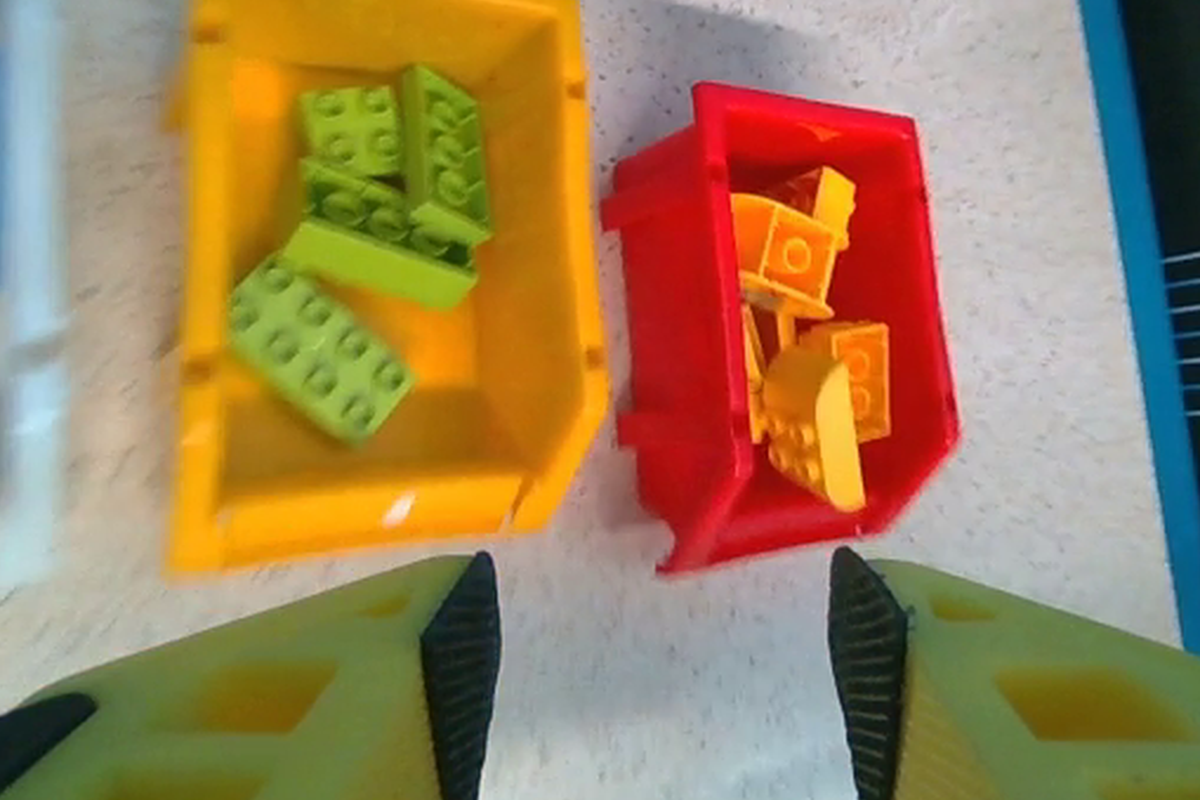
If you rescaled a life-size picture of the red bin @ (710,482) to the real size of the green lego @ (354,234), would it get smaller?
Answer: yes
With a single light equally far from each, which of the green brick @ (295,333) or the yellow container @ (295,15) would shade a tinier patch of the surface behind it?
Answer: the green brick
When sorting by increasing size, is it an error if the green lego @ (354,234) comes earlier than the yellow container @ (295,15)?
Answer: no
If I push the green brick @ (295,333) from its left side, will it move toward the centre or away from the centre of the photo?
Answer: toward the centre
